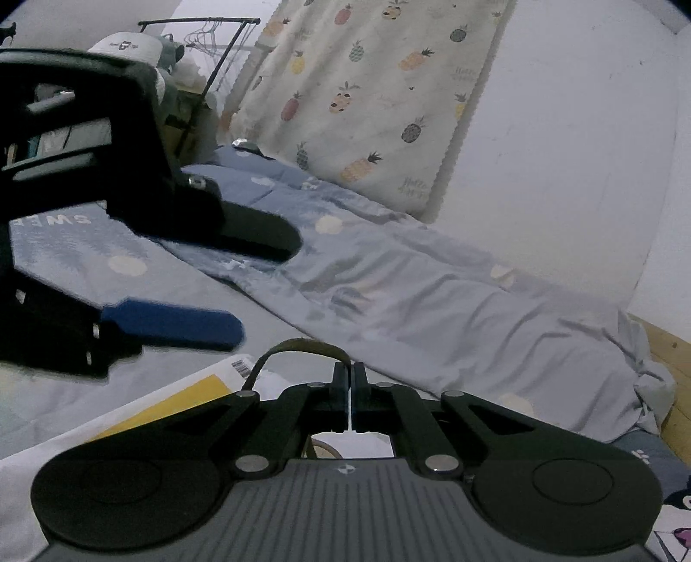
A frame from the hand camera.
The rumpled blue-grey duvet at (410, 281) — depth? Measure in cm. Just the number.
81.4
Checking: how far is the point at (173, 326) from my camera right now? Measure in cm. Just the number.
10.4
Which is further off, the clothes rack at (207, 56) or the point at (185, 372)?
clothes rack at (207, 56)
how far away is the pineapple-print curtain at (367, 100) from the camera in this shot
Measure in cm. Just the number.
121.0
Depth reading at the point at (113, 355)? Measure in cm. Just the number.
9.8
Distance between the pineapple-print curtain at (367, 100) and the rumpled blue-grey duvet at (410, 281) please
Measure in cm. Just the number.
88.5
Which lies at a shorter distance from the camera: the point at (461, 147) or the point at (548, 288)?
point at (548, 288)
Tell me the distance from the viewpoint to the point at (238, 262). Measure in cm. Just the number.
70.3
